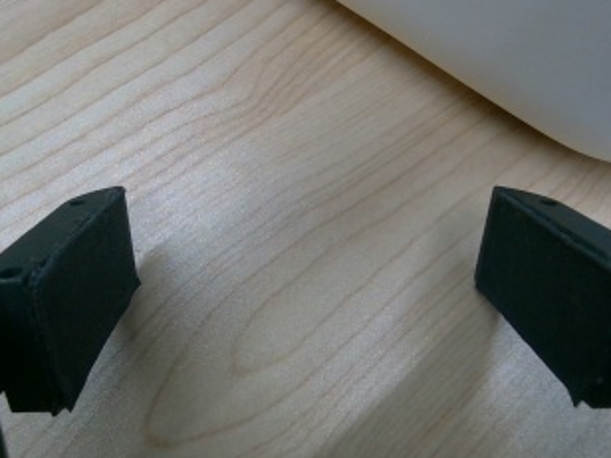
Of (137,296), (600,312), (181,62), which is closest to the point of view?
(600,312)

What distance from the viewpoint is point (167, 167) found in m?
0.117

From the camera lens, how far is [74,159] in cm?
11.5

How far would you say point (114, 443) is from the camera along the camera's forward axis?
9.2 cm

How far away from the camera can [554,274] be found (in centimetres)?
7.9

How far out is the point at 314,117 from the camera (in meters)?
0.127

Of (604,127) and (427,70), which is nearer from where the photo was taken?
(604,127)

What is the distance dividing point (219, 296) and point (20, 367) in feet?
0.155

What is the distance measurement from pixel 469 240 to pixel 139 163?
0.092 metres

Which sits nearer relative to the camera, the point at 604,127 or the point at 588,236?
the point at 588,236

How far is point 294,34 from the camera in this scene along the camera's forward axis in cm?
13.8

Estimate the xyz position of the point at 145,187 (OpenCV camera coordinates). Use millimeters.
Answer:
(-43, -11, 114)

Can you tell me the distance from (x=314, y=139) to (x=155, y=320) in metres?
0.065

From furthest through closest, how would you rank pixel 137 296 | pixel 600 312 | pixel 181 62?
1. pixel 181 62
2. pixel 137 296
3. pixel 600 312

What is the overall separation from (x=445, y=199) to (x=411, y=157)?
0.015 m

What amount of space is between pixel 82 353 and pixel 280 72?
3.81 inches

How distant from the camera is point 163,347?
10.0cm

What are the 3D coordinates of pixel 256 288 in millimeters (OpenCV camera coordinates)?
(-12, 15, 107)

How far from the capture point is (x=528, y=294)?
0.085 m

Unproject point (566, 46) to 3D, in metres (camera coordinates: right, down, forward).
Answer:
(0.056, -0.039, 0.096)

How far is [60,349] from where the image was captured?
67 mm

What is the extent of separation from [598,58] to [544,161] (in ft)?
0.133
